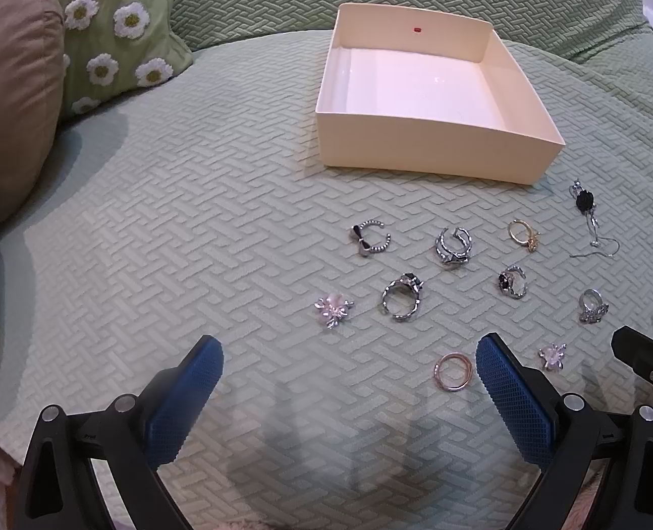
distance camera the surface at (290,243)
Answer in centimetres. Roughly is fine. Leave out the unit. 19
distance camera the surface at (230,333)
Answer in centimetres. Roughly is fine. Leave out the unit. 17
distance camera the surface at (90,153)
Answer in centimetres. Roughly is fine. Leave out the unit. 25
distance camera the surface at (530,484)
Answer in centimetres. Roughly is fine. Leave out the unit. 12
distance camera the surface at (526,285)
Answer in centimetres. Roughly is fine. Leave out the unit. 17
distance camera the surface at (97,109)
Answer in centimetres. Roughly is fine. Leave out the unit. 29
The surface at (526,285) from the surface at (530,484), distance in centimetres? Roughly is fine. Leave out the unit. 13
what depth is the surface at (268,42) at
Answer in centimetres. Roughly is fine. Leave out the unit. 31
